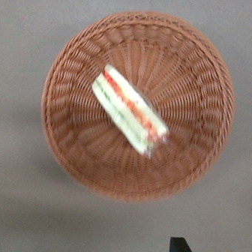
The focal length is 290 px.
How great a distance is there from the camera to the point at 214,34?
48.2cm

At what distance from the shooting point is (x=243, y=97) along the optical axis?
0.507 meters

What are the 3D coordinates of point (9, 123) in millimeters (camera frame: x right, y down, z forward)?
(-206, -5, 502)

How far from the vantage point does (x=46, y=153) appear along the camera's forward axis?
517 mm

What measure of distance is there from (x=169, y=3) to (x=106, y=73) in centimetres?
14.7

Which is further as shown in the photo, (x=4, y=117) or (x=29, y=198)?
(x=29, y=198)

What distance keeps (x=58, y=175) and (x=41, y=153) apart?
5.3 centimetres

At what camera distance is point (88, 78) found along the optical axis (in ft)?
1.562

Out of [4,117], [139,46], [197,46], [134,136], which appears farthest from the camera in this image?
[4,117]

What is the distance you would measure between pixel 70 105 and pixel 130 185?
0.561ft

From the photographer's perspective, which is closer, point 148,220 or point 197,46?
point 197,46

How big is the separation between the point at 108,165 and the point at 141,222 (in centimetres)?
13.8

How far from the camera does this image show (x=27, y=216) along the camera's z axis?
54.5 centimetres

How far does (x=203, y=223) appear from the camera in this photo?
56.0 cm

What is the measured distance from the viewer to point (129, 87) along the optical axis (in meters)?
0.423

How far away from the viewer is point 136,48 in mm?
468

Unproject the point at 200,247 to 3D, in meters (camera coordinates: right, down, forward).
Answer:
(0.149, 0.242, 0.572)

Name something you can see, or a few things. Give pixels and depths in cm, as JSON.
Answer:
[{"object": "round reddish-brown wicker basket", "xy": [68, 144], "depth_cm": 48.2}, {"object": "sandwich", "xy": [128, 109], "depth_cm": 40.9}]
